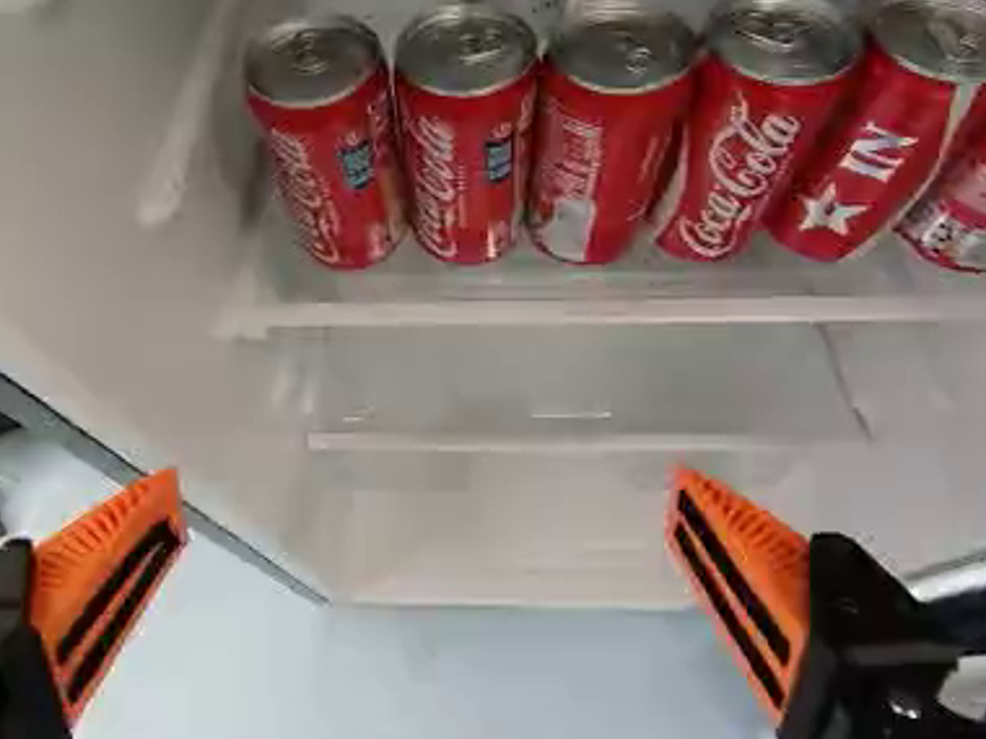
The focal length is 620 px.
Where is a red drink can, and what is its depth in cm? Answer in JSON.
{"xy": [317, 76], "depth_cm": 23.4}
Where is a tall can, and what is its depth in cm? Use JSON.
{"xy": [945, 58], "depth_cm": 21.3}
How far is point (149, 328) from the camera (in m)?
0.239
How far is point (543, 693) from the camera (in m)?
0.548
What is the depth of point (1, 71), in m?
0.162
